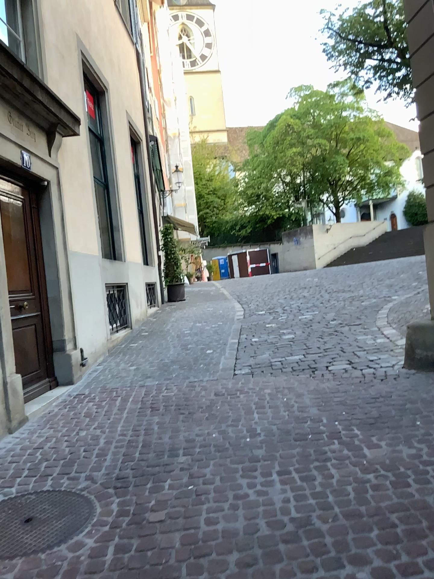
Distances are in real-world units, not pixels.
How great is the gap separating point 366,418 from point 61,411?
2670 mm

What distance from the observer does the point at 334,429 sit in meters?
3.39

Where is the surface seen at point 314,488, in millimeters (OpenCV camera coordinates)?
(532, 1112, 2613)

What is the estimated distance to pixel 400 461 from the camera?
2793 millimetres

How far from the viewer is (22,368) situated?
472cm

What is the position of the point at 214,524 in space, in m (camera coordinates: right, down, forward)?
(-0.01, 1.20, 2.40)

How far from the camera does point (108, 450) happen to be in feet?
11.4

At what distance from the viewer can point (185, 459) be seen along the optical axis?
3203 mm

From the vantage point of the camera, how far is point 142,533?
2.41m

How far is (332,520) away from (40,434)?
250 cm

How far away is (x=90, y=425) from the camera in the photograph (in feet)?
13.1

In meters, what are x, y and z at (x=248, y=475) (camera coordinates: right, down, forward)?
(0.19, 1.14, 2.88)

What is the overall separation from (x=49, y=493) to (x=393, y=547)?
1959mm

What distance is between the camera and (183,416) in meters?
4.02

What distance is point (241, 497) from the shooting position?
103 inches
